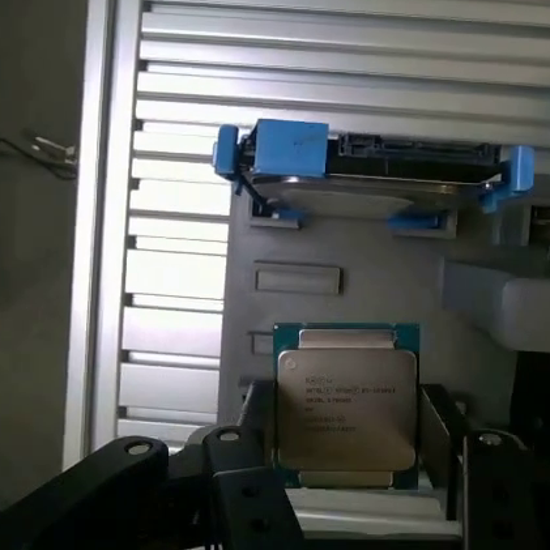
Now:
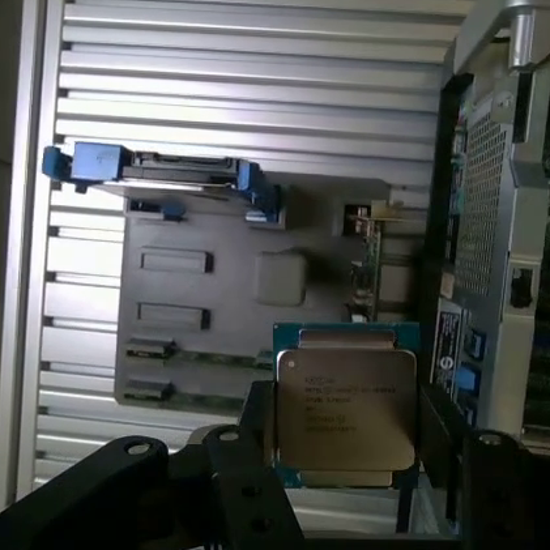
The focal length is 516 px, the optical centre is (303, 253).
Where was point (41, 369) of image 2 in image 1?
[118, 415]
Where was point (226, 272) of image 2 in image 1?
[360, 293]
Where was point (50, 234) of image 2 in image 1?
[128, 246]
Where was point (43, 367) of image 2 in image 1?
[121, 414]
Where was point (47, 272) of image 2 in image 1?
[125, 293]
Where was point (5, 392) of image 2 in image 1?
[73, 446]
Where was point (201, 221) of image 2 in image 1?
[328, 228]
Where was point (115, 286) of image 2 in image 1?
[214, 311]
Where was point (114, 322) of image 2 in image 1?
[213, 355]
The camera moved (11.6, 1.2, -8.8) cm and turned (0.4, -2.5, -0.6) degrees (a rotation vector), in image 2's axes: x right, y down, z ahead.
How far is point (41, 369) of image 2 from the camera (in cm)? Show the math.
Same point in image 1: (118, 415)
Lens distortion: small
Corrected for the turn = (118, 415) rotated by (-0.4, 2.5, 0.6) degrees = (141, 415)
Shift in x = 141 − 41 = 100 px
Pixels from centre = 141 − 303 = -162 px
Depth = (focal length × move right − pixels from centre × move ahead) ÷ shift = (516 × 11.6 − (-162) × (-8.8)) ÷ 100 = (5985.6 − 1425.6) ÷ 100 = 4560 ÷ 100 = 45.6 cm
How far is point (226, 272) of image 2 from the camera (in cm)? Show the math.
Same point in image 1: (360, 293)
Lens distortion: small
Corrected for the turn = (360, 293) rotated by (-0.4, 2.5, 0.6) degrees = (383, 298)
Shift in x = 383 − 226 = 157 px
Pixels from centre = 383 − 303 = 80 px
Depth = (focal length × move right − pixels from centre × move ahead) ÷ shift = (516 × 11.6 − 80 × (-8.8)) ÷ 157 = (5985.6 − (-704)) ÷ 157 = 6689.6 ÷ 157 = 42.6 cm
